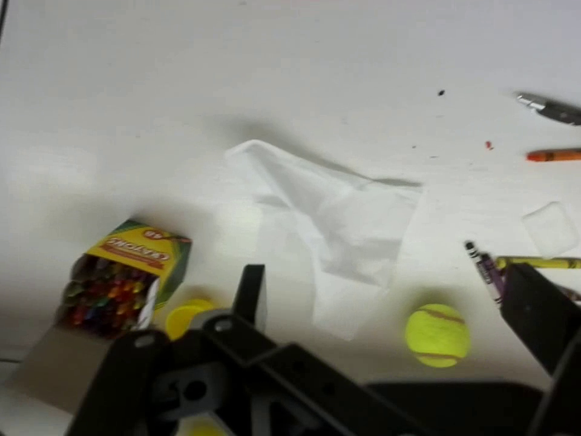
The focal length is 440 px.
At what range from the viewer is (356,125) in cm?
43.9

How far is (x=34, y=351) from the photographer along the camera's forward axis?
1.176 feet

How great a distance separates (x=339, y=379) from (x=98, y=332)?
35.5cm

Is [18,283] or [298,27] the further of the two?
[18,283]

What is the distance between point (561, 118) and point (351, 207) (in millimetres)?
213

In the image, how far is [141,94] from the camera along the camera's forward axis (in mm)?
458

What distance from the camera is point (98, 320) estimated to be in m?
0.397

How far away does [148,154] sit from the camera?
18.98 inches

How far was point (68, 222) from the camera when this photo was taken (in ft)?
1.738

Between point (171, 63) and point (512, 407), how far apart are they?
43.4 centimetres

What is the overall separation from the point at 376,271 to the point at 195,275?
21.3 cm

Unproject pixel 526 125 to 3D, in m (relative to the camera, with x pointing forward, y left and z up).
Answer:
(0.417, -0.224, 0.088)

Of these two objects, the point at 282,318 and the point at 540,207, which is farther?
the point at 282,318

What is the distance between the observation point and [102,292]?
1.358ft

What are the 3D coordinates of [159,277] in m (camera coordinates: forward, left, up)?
(0.430, 0.125, -0.057)

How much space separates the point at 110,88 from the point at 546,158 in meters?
0.438

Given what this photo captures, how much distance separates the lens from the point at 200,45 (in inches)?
16.97

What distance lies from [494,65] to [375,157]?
136 millimetres

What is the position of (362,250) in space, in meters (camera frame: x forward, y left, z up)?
(0.484, -0.079, -0.036)

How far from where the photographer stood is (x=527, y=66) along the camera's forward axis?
1.308ft

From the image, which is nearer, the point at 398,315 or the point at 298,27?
the point at 298,27
